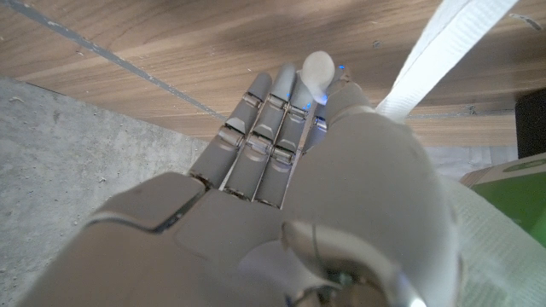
What's the distance to the surface at (208, 105) from the camera position in cm?
Answer:
33.6
does the surface at (232, 173) exceed 20 centimetres in distance from the camera
Answer:
no
What distance separates the surface at (132, 22) from the camera in cm?
Answer:
16.2
Estimate the camera's range to the surface at (108, 193). [cm]
Answer:
40.6
Where along the depth axis is the surface at (172, 112), counting from the camera in cm?
Answer:
38.7
How far away from the viewer does the surface at (83, 170) sit in cm?
Answer:
36.6
